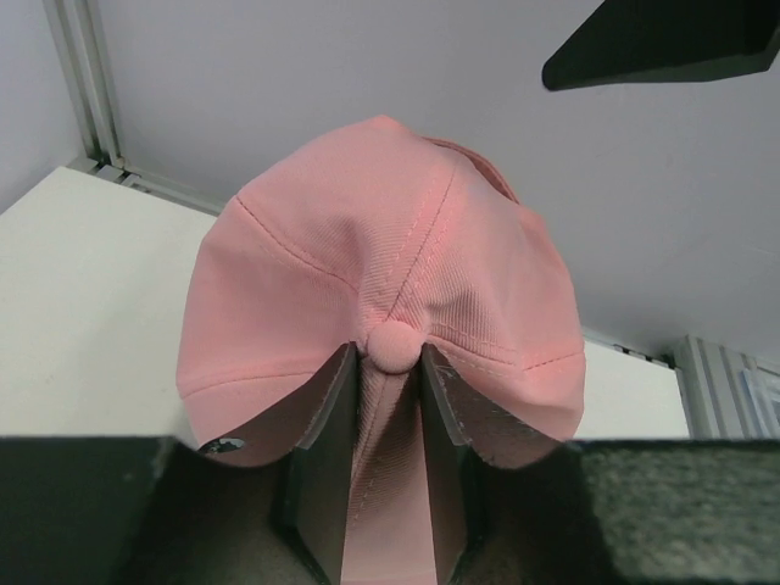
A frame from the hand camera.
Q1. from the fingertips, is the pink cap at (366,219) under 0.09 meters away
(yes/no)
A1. Yes.

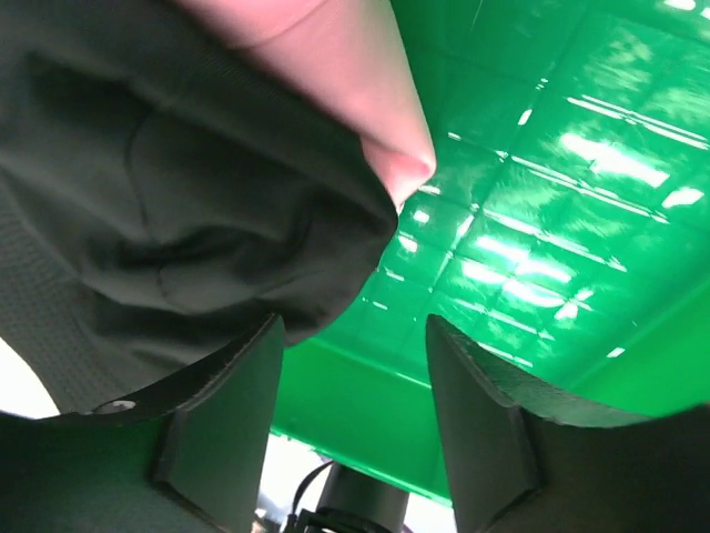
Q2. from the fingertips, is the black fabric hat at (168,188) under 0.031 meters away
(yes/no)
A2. No.

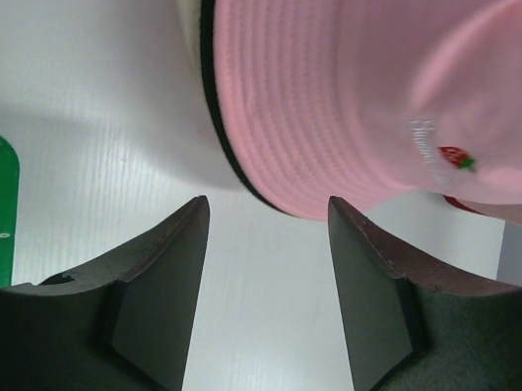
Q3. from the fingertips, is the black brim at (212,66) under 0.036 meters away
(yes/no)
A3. No.

